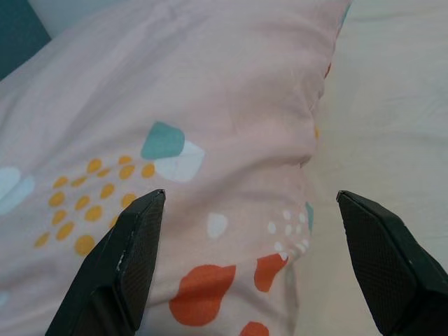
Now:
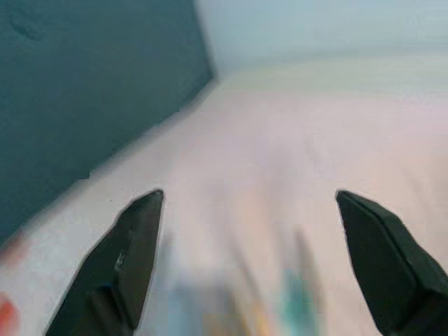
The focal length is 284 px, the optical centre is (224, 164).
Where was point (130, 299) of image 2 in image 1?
on the gripper
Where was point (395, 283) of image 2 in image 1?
on the gripper
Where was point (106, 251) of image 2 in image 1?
on the gripper
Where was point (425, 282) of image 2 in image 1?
on the gripper
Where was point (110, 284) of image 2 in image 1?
on the gripper
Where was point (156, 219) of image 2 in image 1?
on the gripper
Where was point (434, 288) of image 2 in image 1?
on the gripper
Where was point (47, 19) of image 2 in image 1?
out of view
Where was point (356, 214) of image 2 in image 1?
on the gripper
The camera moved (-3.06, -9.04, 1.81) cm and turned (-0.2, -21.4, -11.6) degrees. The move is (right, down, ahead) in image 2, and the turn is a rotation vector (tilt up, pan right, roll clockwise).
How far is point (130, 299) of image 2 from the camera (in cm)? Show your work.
In image 1: it moves with the camera, so can't triangulate
Depth ~ 7.3 cm
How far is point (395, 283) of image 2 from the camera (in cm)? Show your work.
In image 1: it moves with the camera, so can't triangulate
Depth ~ 7.3 cm
